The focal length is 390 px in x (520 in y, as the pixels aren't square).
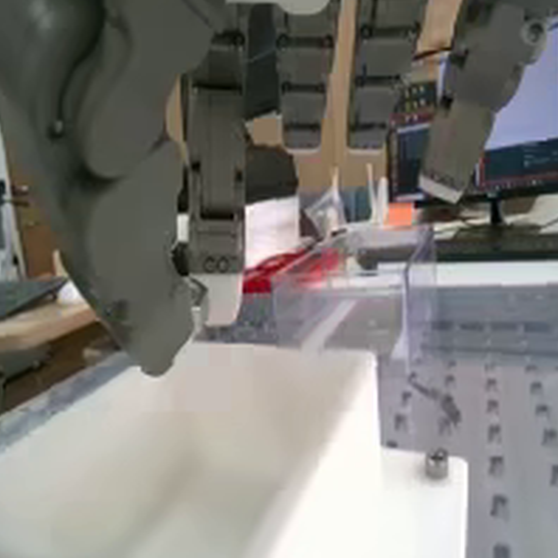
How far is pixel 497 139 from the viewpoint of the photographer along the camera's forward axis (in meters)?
0.938

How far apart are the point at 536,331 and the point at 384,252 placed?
162mm

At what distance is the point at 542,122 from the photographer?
0.885 meters

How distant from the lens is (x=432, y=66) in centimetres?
101.7

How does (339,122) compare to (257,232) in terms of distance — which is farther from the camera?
(339,122)

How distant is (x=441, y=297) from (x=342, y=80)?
252.5 centimetres

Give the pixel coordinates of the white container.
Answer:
[201, 418]

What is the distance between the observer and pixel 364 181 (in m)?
2.699

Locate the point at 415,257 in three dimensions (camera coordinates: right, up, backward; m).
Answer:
(0.116, 0.014, -0.328)

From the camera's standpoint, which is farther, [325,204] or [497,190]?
[325,204]

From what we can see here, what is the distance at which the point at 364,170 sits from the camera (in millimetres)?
2695

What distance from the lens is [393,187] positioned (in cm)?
108.8

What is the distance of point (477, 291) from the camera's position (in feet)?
1.352

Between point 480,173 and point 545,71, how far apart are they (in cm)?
21.0

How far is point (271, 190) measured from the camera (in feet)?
4.340

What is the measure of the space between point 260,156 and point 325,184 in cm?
161.4

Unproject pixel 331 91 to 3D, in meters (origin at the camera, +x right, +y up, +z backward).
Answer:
(0.371, 1.007, -2.737)

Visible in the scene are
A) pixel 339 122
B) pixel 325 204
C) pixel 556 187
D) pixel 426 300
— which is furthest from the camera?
pixel 339 122
